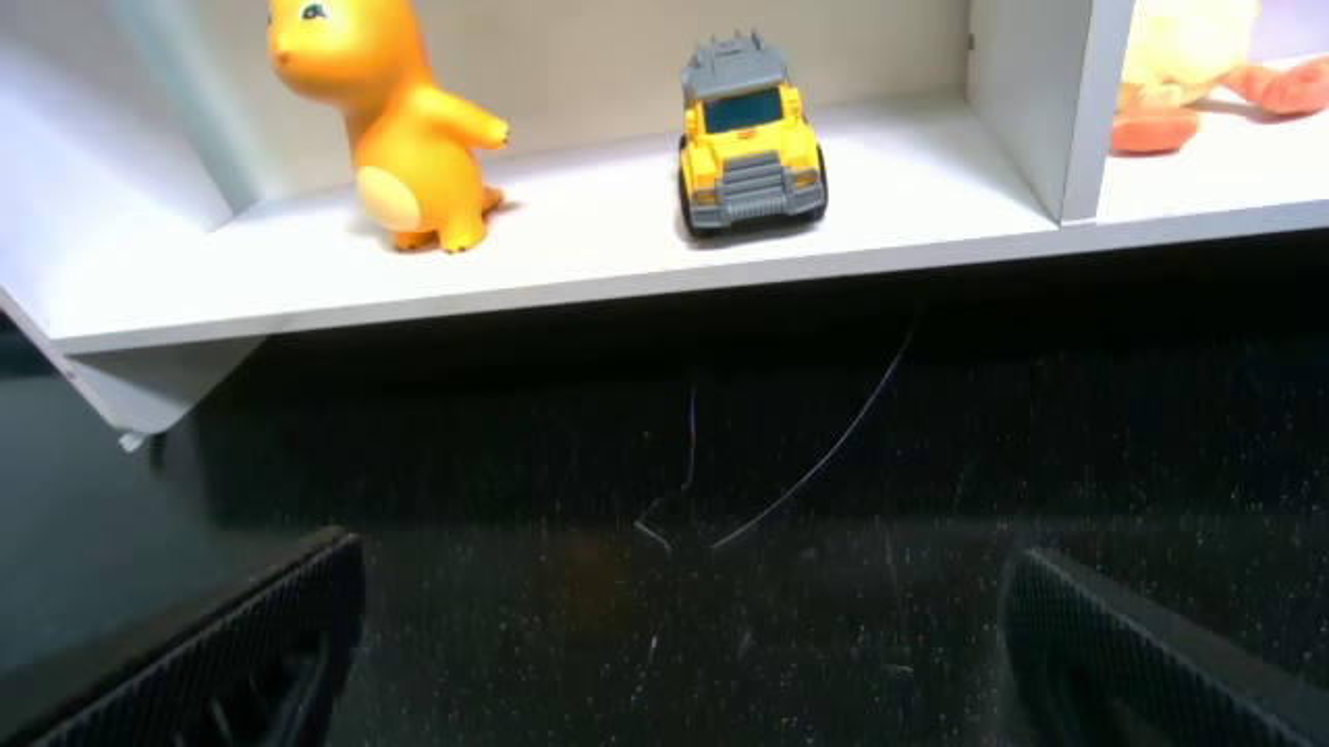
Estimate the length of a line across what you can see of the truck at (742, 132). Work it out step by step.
Real span ≈ 5.4 cm
Opposite edges: (680, 141), (808, 123)
Apparent span = sqrt((808 - 680)^2 + (141 - 123)^2) = 129 px
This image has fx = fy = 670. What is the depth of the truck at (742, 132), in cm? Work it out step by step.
Distance = focal length * real span / apparent span = 670 * 5.4 / 129 = 28.0 cm
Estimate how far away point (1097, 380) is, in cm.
31.3
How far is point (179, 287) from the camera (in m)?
0.415
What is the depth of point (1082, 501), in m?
0.262
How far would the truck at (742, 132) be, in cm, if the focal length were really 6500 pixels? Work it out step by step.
Distance = focal length * real span / apparent span = 6500 * 5.4 / 129 = 272.1 cm
